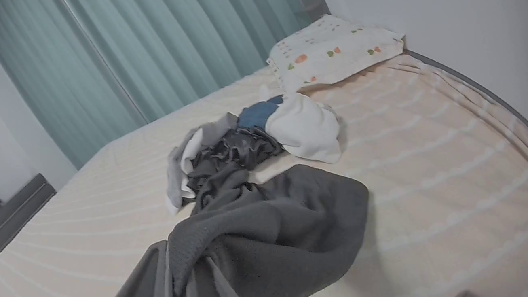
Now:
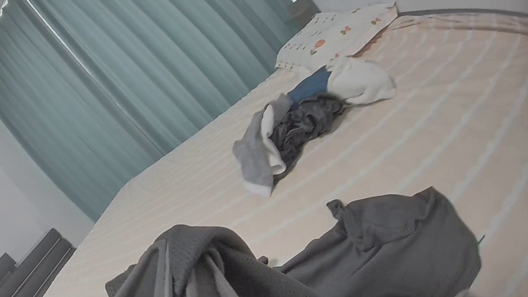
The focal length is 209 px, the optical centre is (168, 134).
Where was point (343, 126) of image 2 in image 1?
[267, 171]
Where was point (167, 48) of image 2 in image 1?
[164, 18]
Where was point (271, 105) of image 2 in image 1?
[203, 128]
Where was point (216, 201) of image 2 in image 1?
[144, 198]
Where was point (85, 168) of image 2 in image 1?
[75, 122]
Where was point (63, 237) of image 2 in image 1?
[48, 183]
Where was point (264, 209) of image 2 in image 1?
[164, 225]
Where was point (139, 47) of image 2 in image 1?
[136, 12]
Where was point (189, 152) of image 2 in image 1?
[159, 132]
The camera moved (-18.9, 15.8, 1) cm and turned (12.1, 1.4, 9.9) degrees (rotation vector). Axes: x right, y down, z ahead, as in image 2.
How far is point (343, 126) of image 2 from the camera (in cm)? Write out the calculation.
In image 1: (267, 171)
Lens distortion: too large to triangulate
Estimated depth ≈ 42.0 cm
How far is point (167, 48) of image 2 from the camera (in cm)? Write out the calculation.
In image 1: (164, 18)
Lens distortion: too large to triangulate
Estimated depth ≈ 166.0 cm
